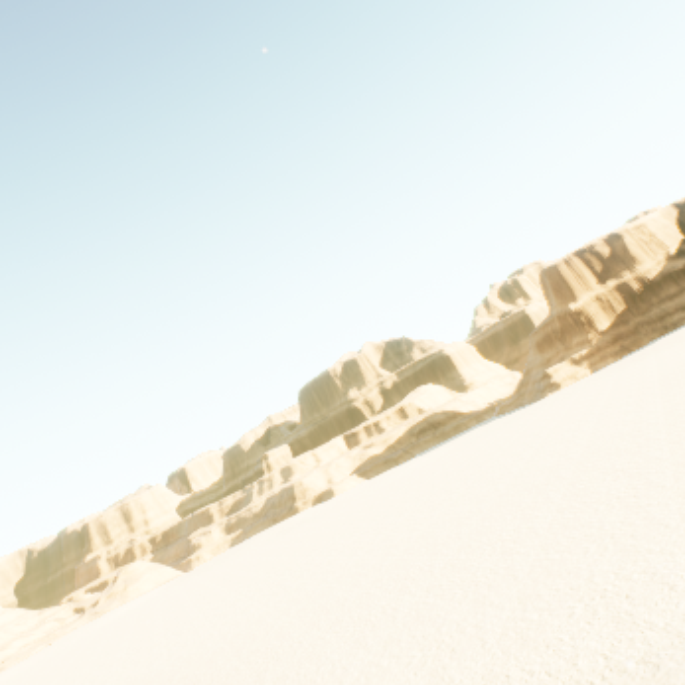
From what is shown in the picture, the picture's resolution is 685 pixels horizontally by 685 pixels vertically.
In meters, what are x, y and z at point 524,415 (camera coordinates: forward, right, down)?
(74.30, 19.27, 8.01)

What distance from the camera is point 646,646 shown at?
1068 cm

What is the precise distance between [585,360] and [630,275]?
41.1 ft

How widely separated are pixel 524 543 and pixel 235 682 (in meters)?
9.82

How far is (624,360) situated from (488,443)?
23.3 meters

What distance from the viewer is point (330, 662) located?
56.9ft

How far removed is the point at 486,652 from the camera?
13250 millimetres

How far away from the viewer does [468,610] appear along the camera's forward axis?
16.3 meters

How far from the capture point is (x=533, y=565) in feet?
57.4

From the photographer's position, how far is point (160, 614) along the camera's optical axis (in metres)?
53.5

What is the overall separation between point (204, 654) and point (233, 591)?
1826 centimetres

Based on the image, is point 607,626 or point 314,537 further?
point 314,537

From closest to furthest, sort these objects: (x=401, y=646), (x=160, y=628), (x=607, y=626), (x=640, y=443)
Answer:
(x=607, y=626), (x=401, y=646), (x=640, y=443), (x=160, y=628)

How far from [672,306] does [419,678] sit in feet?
261

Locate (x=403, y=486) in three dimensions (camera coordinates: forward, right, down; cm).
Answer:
(6122, 513, 1343)

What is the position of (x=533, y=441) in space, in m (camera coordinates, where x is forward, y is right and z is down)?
(45.69, 12.46, 6.64)

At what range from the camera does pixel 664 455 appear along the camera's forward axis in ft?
75.4

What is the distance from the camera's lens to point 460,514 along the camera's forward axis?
30689mm

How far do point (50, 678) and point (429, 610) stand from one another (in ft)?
140

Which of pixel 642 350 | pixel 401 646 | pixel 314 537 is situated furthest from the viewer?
pixel 642 350

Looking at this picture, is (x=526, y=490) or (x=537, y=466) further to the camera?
(x=537, y=466)

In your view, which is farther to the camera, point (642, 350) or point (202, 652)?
point (642, 350)

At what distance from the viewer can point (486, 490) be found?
112ft
